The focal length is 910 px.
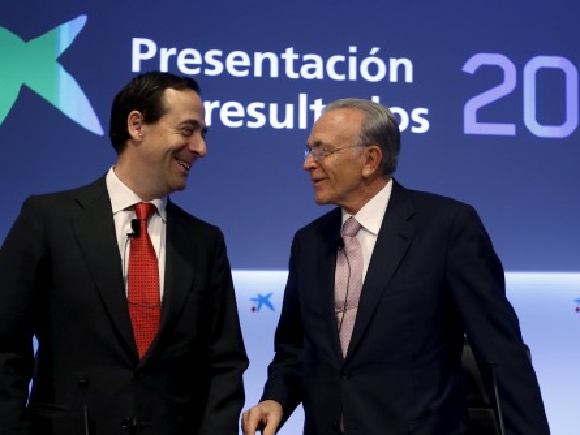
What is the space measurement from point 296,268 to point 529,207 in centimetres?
185

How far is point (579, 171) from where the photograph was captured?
4.18 meters

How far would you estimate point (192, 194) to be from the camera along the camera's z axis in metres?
3.94

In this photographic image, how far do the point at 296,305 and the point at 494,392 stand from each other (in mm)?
629

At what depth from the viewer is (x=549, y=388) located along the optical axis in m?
4.05

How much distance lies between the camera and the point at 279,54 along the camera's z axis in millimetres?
4075

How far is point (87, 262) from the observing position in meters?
2.22

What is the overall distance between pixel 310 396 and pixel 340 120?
2.57 ft

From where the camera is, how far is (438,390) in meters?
2.34

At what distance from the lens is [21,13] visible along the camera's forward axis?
12.9 ft

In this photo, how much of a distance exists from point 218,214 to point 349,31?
3.35 feet

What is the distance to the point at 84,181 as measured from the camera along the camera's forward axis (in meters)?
3.89

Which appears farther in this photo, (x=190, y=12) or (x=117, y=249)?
(x=190, y=12)

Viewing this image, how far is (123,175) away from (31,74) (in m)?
1.71

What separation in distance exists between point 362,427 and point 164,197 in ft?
2.61

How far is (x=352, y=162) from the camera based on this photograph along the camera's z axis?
102 inches

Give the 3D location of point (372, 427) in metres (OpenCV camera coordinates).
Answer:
(0.21, 0.53, 2.31)

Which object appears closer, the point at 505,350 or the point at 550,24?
the point at 505,350

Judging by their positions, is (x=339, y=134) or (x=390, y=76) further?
(x=390, y=76)

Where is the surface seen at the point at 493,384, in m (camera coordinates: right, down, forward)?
(0.52, 0.43, 2.32)

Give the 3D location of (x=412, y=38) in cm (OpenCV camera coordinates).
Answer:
(56, -81, 415)
